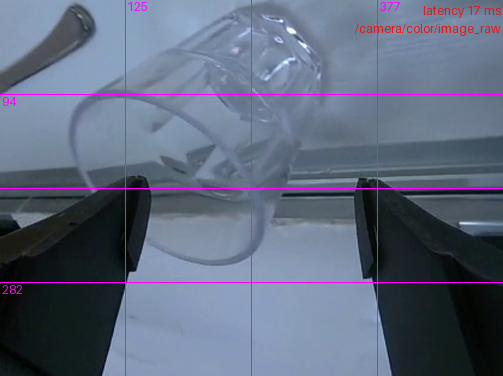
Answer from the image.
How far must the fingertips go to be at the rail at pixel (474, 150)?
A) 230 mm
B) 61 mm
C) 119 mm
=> C)
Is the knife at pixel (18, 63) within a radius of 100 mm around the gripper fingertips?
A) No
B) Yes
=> A)
